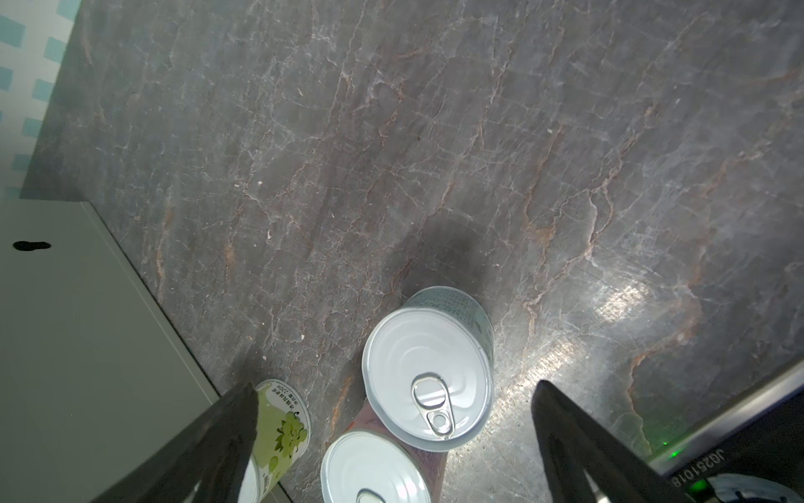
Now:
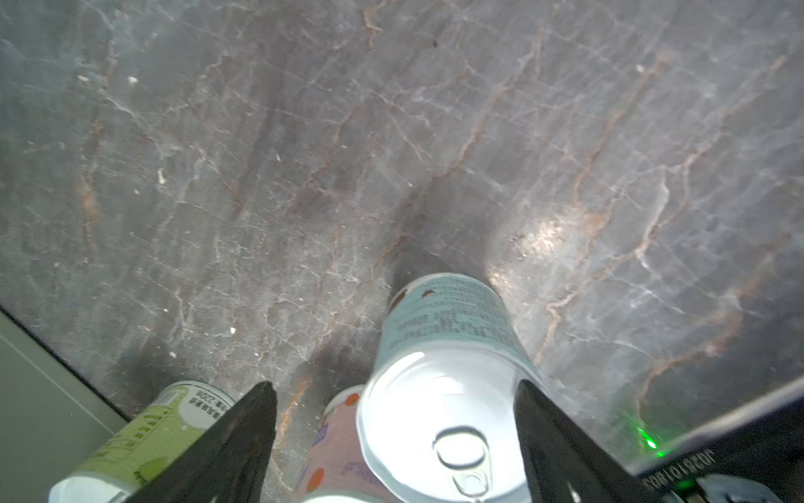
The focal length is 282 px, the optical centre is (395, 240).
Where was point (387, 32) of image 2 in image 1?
[391, 136]
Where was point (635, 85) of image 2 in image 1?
[550, 141]
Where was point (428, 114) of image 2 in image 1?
[419, 178]
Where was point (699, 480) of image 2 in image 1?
[710, 480]
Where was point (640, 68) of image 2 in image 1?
[550, 131]
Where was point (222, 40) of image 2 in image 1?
[305, 155]
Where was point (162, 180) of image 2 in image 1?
[269, 236]
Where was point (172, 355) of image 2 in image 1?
[264, 358]
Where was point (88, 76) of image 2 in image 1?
[239, 184]
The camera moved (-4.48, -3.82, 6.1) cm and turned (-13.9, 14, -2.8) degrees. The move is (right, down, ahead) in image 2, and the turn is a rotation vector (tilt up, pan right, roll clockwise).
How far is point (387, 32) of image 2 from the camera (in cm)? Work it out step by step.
In image 1: (391, 136)
Lens distortion: small, but non-square pixels can throw off triangulation
Estimated depth ≈ 12.8 cm
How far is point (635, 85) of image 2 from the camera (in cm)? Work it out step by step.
In image 1: (550, 141)
Lens distortion: small, but non-square pixels can throw off triangulation
Estimated depth ≈ 12.2 cm
